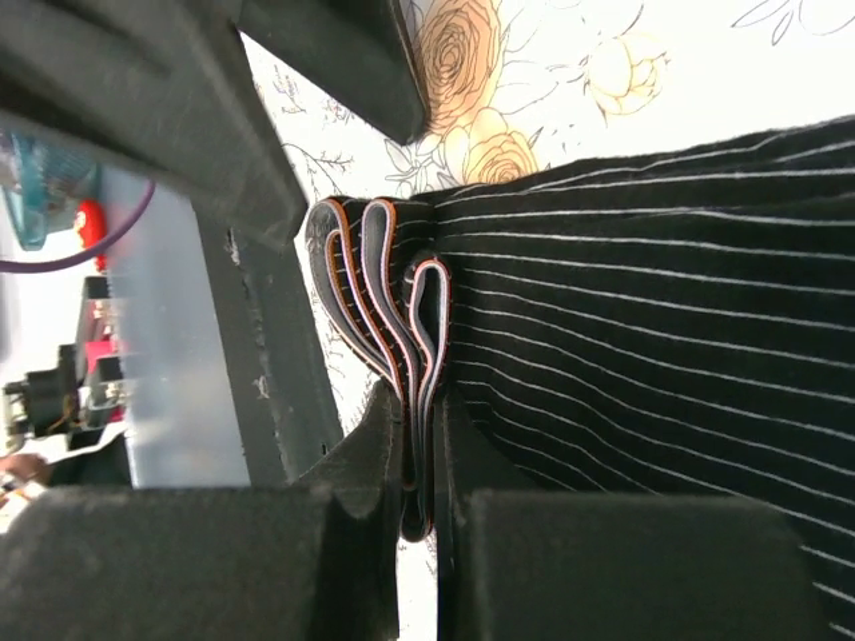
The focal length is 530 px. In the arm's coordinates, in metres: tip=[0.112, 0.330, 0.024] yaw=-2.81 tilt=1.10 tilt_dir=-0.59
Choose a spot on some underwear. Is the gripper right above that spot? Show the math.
Underwear: at (641, 294)
Spot straight below the gripper: (452, 388)
Gap right in the image: about 0.061 m
Gap up in the image: about 0.030 m
Image right, in the arm's axes = (cos(yaw), sin(yaw)) = (cos(-2.81), sin(-2.81)) = (-0.946, -0.326)
Image up, in the arm's axes = (-sin(yaw), cos(yaw)) = (0.326, -0.946)
Move = gap right * image right + gap up * image up = 0.061 * (-0.946, -0.326) + 0.030 * (0.326, -0.946) = (-0.048, -0.048) m
Goal = tip + move = (0.112, 0.330) + (-0.048, -0.048) = (0.064, 0.282) m
Length of the move = sqrt((-0.048)^2 + (-0.048)^2) = 0.068 m
Lined up (within 0.02 m)? 0.068 >= 0.02, so no
